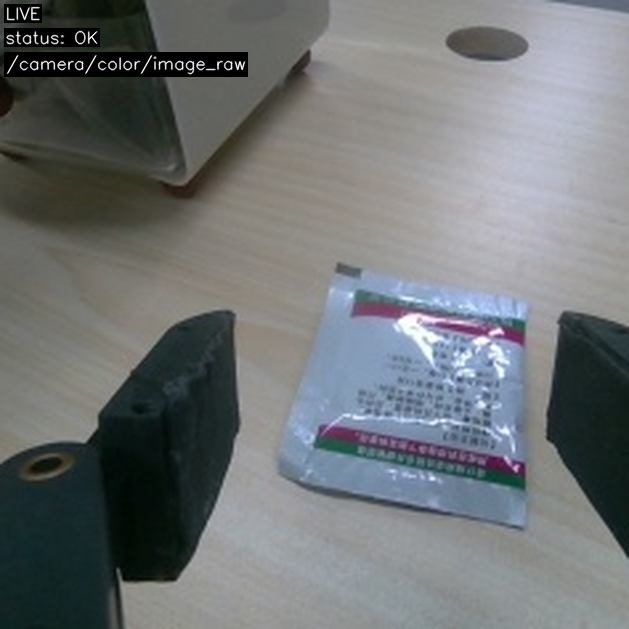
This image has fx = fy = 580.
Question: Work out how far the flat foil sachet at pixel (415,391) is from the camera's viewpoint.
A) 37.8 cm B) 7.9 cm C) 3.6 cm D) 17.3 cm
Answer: D) 17.3 cm

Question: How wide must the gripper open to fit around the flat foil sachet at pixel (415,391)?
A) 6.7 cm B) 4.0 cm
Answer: A) 6.7 cm

